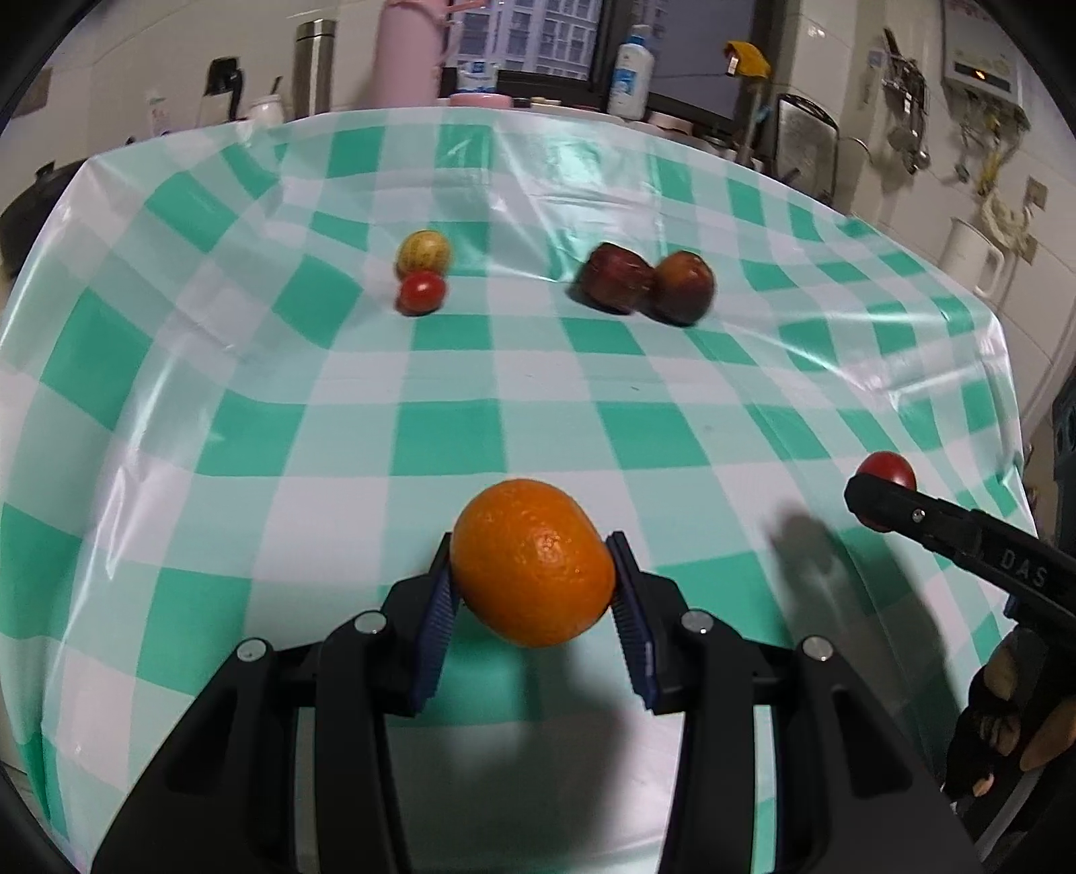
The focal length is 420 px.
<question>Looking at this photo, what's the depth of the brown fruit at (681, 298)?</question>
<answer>32.5 cm</answer>
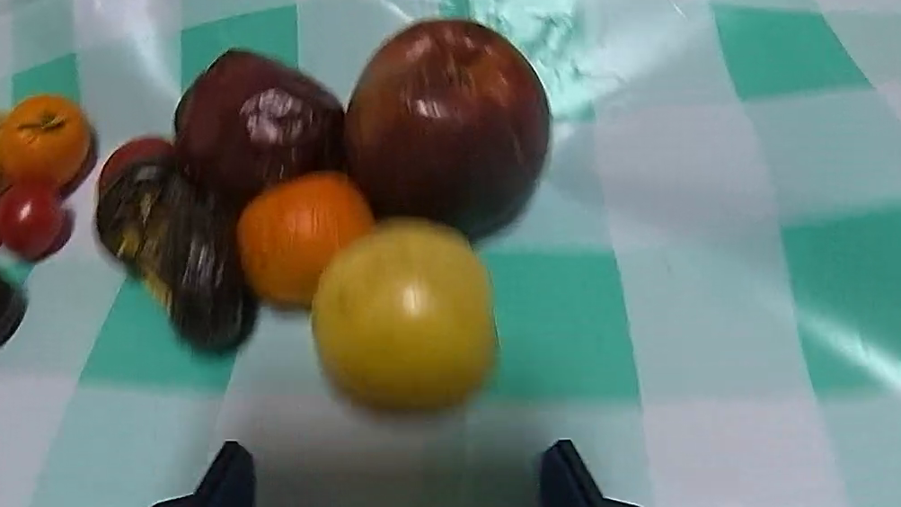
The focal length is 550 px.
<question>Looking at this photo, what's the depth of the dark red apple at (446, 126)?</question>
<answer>13.9 cm</answer>
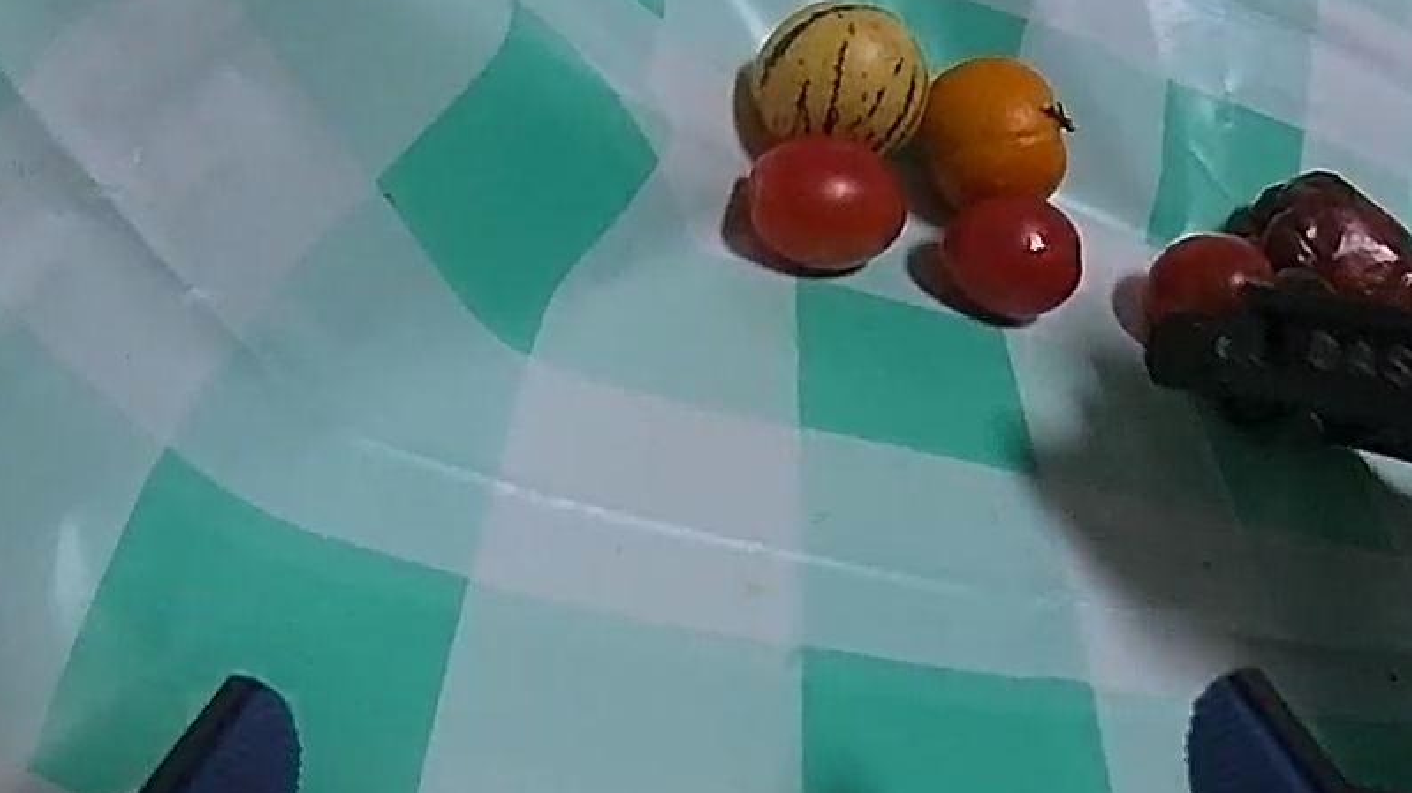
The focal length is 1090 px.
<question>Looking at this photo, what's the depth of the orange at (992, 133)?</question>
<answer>27.6 cm</answer>
